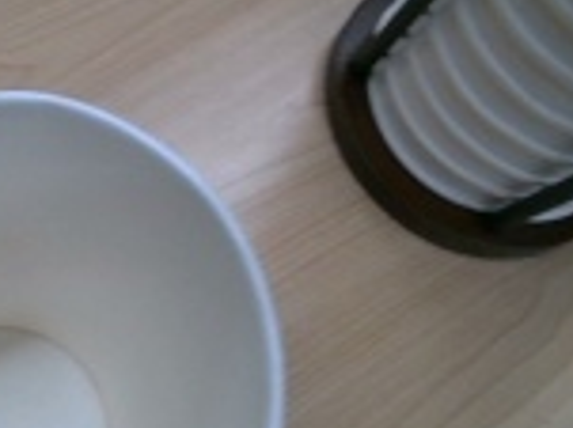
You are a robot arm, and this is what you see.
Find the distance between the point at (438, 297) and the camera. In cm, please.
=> Close to 27.4 centimeters.
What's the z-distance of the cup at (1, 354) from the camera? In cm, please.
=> I'd estimate 22.1 centimeters.
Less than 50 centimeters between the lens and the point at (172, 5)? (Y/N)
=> Y.
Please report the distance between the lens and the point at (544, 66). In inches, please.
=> I'd say 8.2 inches.
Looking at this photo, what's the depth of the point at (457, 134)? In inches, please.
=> I'd say 9.6 inches.
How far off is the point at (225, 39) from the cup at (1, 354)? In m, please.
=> Close to 0.132 meters.
